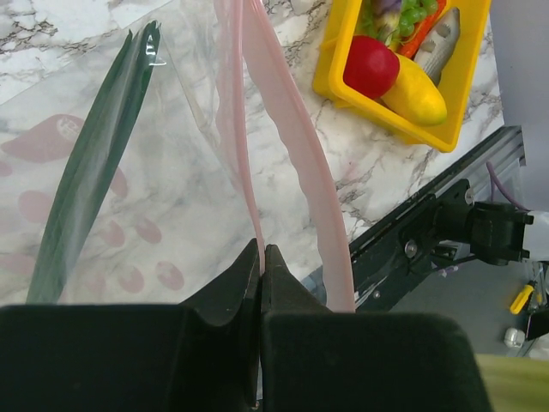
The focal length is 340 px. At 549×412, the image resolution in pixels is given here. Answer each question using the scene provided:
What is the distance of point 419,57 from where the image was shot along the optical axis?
1.566 ft

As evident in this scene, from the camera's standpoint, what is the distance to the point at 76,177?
29.5 cm

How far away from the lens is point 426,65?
1.569 ft

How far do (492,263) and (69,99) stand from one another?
55.8 centimetres

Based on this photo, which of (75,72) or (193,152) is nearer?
(75,72)

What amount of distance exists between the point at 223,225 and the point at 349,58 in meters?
0.233

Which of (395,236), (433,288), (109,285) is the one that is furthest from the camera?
(433,288)

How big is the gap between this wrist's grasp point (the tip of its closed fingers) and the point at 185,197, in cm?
22.6

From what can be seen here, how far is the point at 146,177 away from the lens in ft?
1.085

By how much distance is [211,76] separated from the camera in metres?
0.352

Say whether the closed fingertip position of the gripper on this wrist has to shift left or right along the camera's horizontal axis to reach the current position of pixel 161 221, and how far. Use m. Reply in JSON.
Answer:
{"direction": "left", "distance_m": 0.112}

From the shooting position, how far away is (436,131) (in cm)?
50.0

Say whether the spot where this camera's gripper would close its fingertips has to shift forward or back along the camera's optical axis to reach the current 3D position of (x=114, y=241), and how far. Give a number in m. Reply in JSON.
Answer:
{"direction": "forward", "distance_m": 0.174}

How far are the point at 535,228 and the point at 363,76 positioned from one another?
0.304 meters

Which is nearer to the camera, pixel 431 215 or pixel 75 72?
pixel 75 72

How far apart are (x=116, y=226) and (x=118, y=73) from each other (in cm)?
14.1

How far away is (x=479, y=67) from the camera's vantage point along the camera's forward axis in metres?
0.606

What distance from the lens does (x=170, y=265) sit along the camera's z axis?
1.163 feet

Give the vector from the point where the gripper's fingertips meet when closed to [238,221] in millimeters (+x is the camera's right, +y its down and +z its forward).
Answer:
(-38, -6, 241)

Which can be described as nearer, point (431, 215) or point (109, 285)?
point (109, 285)

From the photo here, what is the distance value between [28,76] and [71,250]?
0.494 feet

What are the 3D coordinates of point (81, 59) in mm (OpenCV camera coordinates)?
(-171, -131, 290)

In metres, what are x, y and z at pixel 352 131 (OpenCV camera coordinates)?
(0.104, -0.108, 0.463)

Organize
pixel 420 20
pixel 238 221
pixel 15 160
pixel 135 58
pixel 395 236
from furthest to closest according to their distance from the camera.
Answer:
pixel 395 236
pixel 420 20
pixel 238 221
pixel 135 58
pixel 15 160

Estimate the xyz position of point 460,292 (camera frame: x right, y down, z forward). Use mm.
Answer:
(362, 162, 657)

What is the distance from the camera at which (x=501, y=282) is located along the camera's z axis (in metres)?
0.742

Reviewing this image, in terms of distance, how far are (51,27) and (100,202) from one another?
15.1cm
